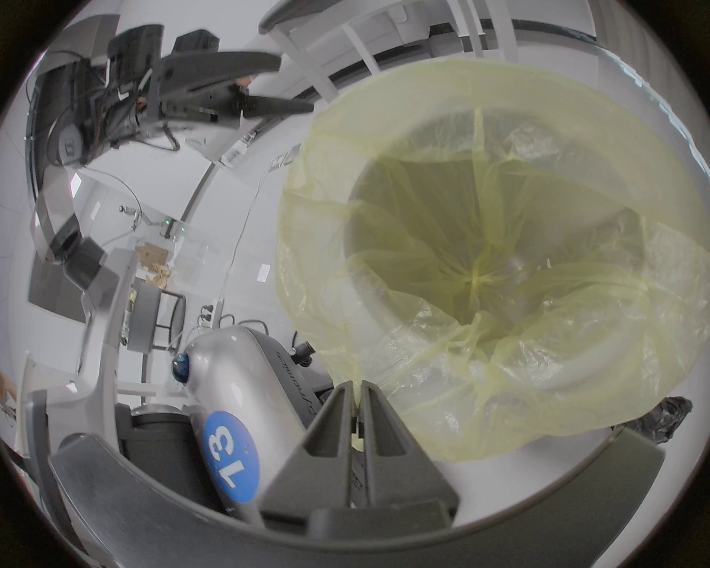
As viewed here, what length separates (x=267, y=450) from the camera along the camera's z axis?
0.122 meters

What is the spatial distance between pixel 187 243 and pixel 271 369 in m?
2.134

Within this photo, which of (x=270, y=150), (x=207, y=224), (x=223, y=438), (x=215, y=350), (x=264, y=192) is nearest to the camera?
(x=223, y=438)

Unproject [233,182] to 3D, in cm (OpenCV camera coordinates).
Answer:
(-98.7, -83.3, 127.9)

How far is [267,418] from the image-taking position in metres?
0.142

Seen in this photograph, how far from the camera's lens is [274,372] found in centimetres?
18.6

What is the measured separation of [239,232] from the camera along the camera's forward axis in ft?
2.779

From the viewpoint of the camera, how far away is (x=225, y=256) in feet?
2.832

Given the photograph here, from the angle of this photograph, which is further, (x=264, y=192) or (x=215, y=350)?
(x=264, y=192)

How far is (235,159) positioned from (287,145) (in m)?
1.299

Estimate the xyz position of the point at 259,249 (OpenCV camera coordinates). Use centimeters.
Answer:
(-36.7, -13.6, 68.9)

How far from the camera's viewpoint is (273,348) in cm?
22.6

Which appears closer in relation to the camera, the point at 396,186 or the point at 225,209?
the point at 396,186

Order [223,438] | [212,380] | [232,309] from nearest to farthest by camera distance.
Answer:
[223,438]
[212,380]
[232,309]

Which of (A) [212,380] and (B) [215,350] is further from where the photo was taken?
(B) [215,350]

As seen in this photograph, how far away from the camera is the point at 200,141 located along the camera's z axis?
1.363 m

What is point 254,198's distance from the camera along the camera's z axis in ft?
2.910

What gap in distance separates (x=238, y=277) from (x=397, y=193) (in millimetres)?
754

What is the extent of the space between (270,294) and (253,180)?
860 mm

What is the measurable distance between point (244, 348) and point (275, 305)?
36.5cm

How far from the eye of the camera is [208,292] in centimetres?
86.6

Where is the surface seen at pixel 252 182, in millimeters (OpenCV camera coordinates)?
(-623, -627, 1000)
